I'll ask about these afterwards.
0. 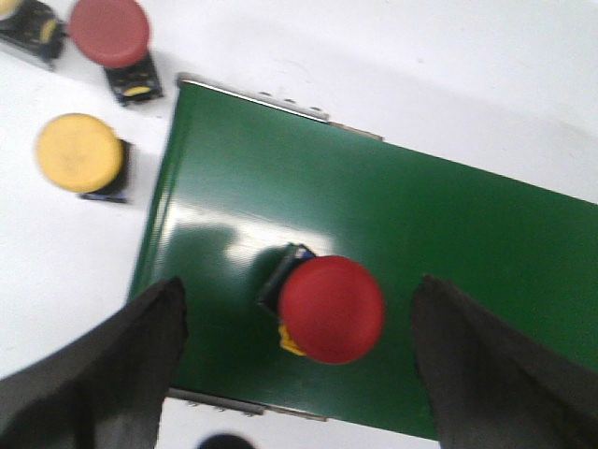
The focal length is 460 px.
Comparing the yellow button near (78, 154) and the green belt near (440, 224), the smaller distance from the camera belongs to the yellow button.
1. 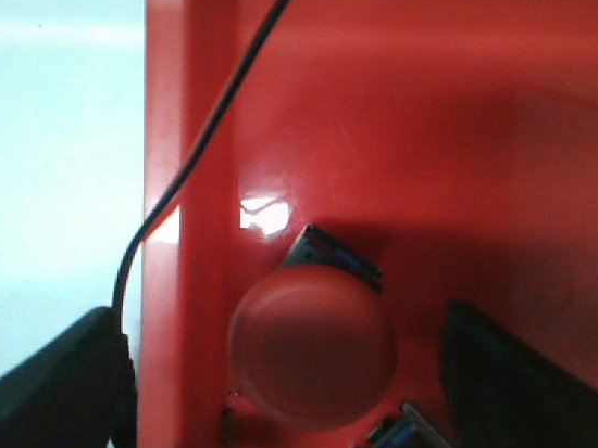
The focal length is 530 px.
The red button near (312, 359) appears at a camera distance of 12.0 centimetres.
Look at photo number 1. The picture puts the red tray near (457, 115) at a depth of 18.9 centimetres.
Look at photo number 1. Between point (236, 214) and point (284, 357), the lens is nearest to point (284, 357).
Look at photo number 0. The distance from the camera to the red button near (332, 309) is 16.3 centimetres.
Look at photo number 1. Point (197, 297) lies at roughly 17.1 centimetres from the camera.
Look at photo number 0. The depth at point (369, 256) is 24.6 centimetres.
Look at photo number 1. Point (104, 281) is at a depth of 19.8 centimetres.
